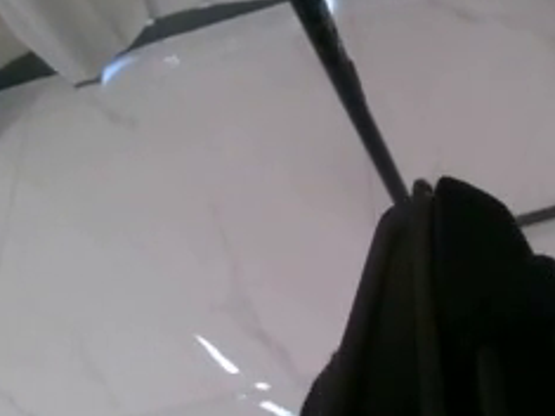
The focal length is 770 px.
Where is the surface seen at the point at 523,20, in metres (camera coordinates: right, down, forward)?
(0.475, -0.363, 1.451)

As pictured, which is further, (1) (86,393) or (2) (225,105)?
(2) (225,105)

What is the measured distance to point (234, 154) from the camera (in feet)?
5.028

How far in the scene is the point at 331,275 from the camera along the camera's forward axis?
51.39 inches

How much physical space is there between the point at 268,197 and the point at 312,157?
11.4cm

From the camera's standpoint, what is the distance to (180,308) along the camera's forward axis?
54.49 inches

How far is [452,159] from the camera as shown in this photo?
1.336 m

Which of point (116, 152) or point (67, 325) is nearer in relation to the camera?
point (67, 325)

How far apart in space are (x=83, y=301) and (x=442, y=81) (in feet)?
2.587

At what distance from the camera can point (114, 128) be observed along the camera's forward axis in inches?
66.71

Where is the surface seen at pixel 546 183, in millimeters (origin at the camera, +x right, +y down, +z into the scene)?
(451, -42, 1248)

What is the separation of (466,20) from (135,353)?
2.914 ft

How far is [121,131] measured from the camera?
1688 millimetres

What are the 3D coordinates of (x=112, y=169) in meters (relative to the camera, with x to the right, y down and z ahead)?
(-0.332, -0.079, 1.636)

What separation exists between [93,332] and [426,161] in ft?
2.201

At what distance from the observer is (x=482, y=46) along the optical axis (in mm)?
1454

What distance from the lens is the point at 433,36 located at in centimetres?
151.0

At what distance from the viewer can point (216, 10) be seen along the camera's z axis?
1.748 metres

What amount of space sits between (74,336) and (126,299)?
0.115 metres

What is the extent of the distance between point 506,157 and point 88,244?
2.668 feet
